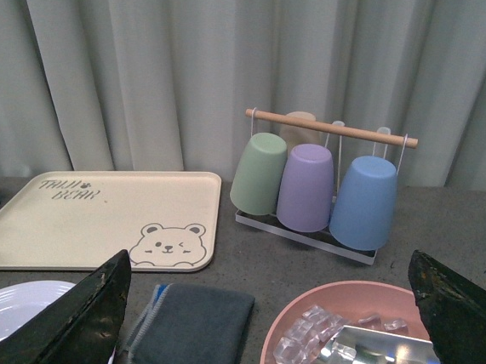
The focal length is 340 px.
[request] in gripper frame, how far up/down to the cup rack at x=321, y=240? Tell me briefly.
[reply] You'd move 25.7 cm down.
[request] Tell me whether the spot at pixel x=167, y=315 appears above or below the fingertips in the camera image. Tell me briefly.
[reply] The spot at pixel x=167, y=315 appears below the fingertips in the camera image.
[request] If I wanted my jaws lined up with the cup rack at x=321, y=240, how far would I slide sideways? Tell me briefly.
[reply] My estimate is 11.9 cm to the right.
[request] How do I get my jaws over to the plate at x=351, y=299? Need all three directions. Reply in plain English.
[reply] Roughly 10.5 cm to the right, 19.5 cm down and 15.3 cm forward.
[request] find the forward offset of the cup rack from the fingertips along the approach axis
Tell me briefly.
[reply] About 31.9 cm, forward only.
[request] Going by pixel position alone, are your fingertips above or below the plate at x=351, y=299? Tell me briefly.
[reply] In the frame, the fingertips are above the plate at x=351, y=299.
